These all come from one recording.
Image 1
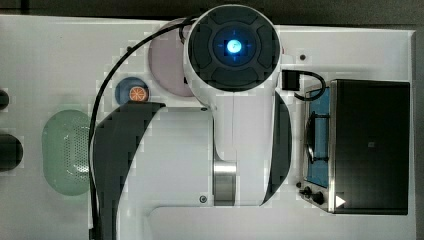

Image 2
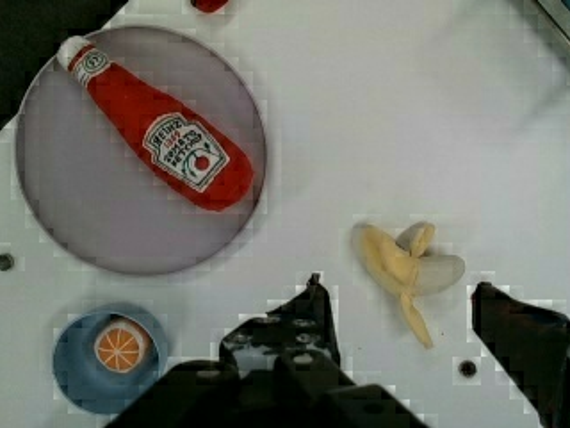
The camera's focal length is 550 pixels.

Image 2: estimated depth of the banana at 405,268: 558 mm.
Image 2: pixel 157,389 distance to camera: 98 mm.
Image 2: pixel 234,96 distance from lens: 583 mm.
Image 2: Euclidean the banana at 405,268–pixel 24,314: 399 mm.
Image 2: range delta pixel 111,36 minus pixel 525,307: 417 mm.
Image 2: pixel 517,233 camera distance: 579 mm.
